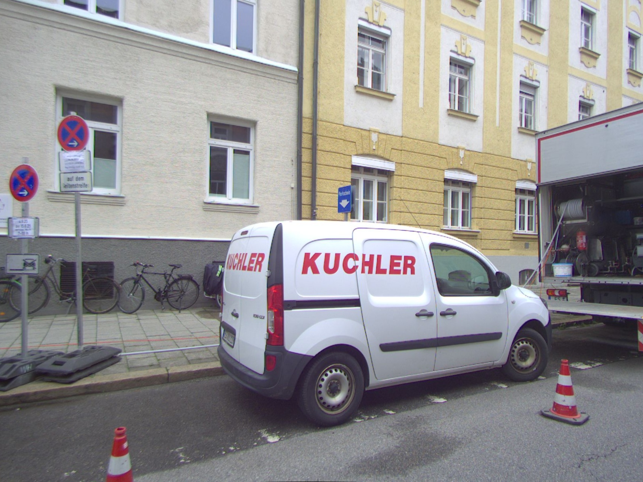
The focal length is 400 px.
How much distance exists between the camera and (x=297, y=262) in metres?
3.40

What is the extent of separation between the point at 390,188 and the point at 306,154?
118 inches

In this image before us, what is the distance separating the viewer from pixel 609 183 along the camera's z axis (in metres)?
8.63

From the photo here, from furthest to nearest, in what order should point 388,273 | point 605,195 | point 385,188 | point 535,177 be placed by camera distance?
point 385,188 → point 605,195 → point 535,177 → point 388,273

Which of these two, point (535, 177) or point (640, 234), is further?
point (535, 177)

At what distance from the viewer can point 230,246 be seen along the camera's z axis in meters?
4.10

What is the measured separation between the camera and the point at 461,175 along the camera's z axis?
1336 centimetres

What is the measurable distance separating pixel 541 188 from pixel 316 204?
523 cm

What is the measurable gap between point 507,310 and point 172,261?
6787 mm

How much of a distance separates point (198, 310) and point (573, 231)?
788 centimetres

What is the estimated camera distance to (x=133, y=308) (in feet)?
26.5

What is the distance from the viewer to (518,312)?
4683mm

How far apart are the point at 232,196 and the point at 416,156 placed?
6010 millimetres

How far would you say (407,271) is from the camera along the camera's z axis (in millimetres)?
3965

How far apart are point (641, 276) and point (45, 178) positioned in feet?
35.5

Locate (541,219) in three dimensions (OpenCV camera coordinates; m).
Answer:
(4.45, -0.43, 8.14)

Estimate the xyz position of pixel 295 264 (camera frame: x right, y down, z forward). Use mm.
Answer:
(-227, 192, 3405)

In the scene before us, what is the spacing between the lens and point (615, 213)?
8.68 metres

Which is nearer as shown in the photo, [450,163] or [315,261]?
[315,261]

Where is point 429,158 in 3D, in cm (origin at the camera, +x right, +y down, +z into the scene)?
(343, -251, 1267)

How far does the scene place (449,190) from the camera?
1431 cm

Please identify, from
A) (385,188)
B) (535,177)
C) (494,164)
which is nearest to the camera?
(535,177)

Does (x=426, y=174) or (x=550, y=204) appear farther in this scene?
(x=426, y=174)
